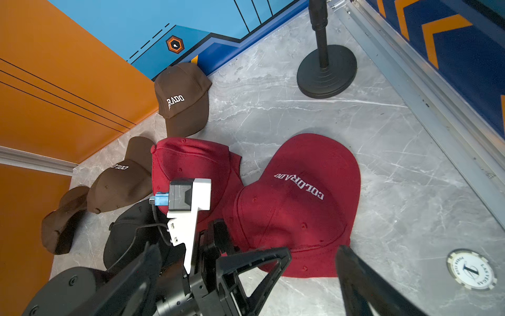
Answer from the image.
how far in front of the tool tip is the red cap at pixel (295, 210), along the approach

approximately 10.9cm

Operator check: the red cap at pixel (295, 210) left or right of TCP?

right

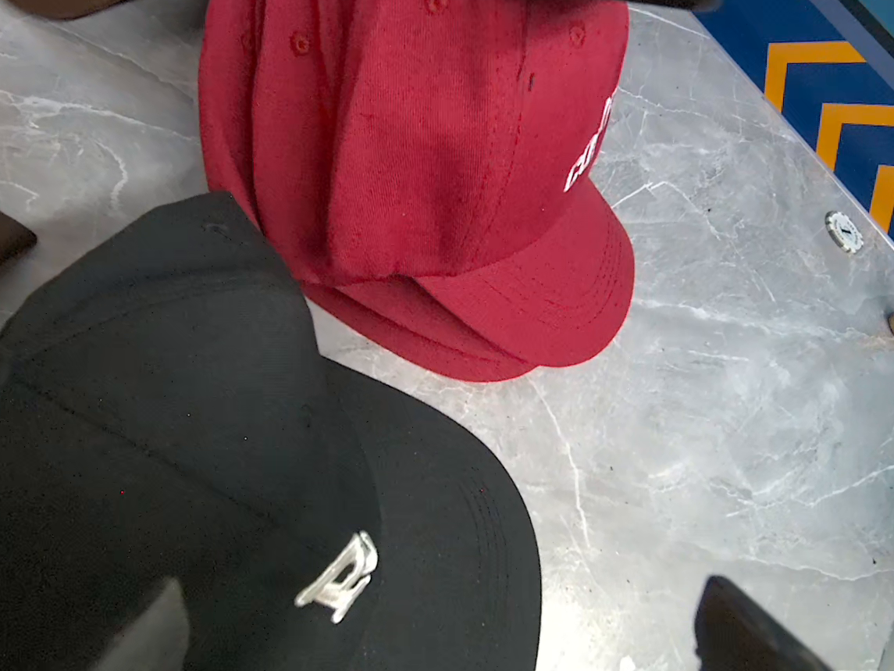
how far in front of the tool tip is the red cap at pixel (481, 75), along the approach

approximately 12.5cm

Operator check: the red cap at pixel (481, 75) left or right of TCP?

right

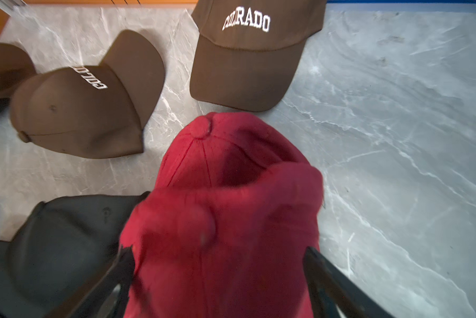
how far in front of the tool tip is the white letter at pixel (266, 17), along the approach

approximately 20.5cm

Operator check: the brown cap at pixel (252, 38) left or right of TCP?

right

